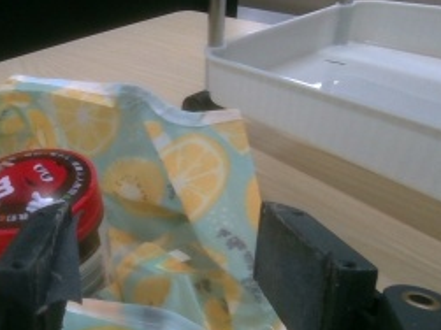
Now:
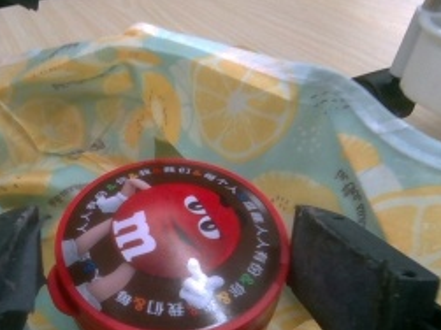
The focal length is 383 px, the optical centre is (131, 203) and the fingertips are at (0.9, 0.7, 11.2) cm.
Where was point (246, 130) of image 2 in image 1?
[93, 132]
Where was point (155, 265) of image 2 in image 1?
[12, 199]
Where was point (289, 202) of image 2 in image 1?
[132, 177]
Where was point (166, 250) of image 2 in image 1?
[20, 191]
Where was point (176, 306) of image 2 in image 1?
[24, 214]
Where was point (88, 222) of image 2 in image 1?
out of view
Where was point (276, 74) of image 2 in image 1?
[102, 92]
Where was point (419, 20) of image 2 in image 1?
[205, 53]
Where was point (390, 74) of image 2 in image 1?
[207, 91]
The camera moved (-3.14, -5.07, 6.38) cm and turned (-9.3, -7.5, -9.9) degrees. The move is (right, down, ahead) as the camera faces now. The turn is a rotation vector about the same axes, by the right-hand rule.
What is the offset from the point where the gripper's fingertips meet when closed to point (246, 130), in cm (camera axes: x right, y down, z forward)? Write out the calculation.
In image 1: (93, 132)
Lens distortion: small
Without the rotation = (93, 132) rotated by (9.3, 7.5, 9.9) degrees = (161, 64)
Parallax in x = 161 - 246 = -85 px
Pixels from centre = 161 - 131 = 30 px
Depth = (focal length * move right - pixels from centre * move ahead) / parallax = (383 * (-3.14) - 30 * 6.38) / (-85) = (-1202.62 - 191.4) / (-85) = -1394.02 / (-85) = 16.4 cm
Right of the camera = (x - centre x) * depth / focal length = (246 - 131) * 16.4 / 383 = 4.9 cm
Down from the camera = (y - centre y) * depth / focal length = (130 - 203) * 16.4 / 383 = -3.1 cm
Offset = (right, down, depth) - fingertips = (4.9, -3.1, 16.4) - (0.9, 0.7, 11.2) = (4.0, -3.8, 5.2) cm
If I closed now, would that point be between the fingertips? no
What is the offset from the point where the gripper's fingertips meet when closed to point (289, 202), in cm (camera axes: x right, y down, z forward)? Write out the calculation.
In image 1: (132, 177)
Lens distortion: small
Without the rotation = (132, 177) rotated by (9.3, 7.5, 9.9) degrees = (193, 118)
Parallax in x = 193 - 289 = -96 px
Pixels from centre = 193 - 131 = 62 px
Depth = (focal length * move right - pixels from centre * move ahead) / parallax = (383 * (-3.14) - 62 * 6.38) / (-96) = (-1202.62 - 395.56) / (-96) = -1598.18 / (-96) = 16.6 cm
Right of the camera = (x - centre x) * depth / focal length = (289 - 131) * 16.6 / 383 = 6.8 cm
Down from the camera = (y - centre y) * depth / focal length = (202 - 203) * 16.6 / 383 = 0.0 cm
Offset = (right, down, depth) - fingertips = (6.8, 0.0, 16.6) - (0.9, 0.7, 11.2) = (5.9, -0.7, 5.4) cm
If I closed now, would that point be between the fingertips? no
